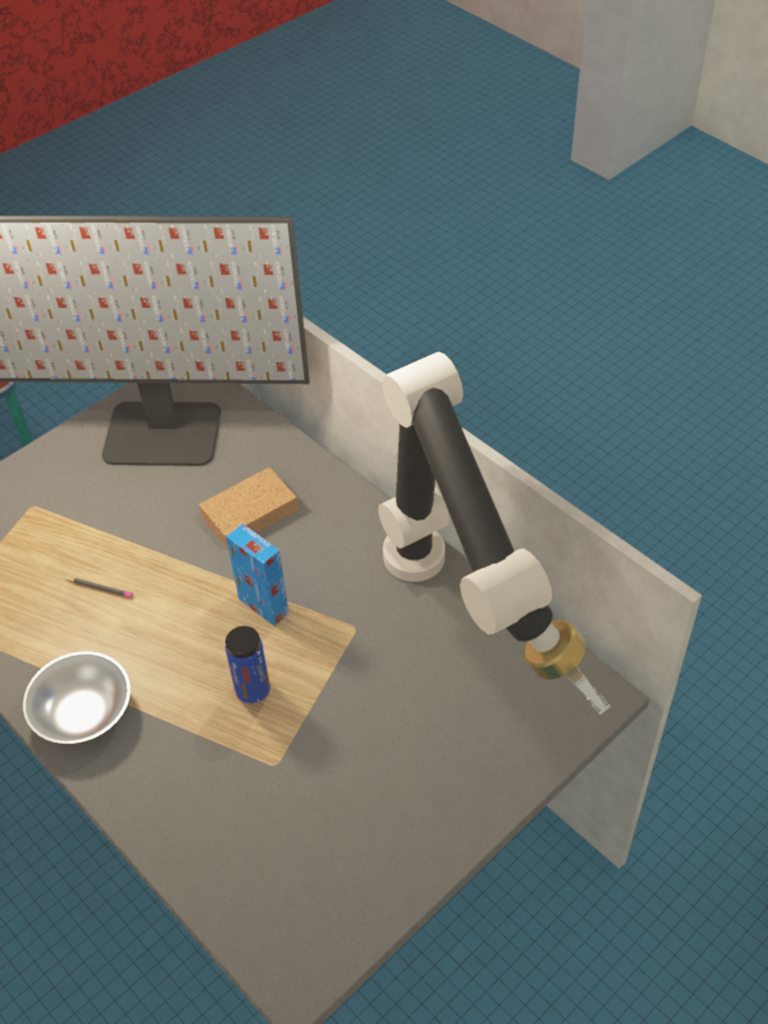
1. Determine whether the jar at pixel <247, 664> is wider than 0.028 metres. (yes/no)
Yes
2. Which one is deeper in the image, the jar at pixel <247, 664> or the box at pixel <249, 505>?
The box
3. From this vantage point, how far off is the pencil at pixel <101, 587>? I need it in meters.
2.2 metres
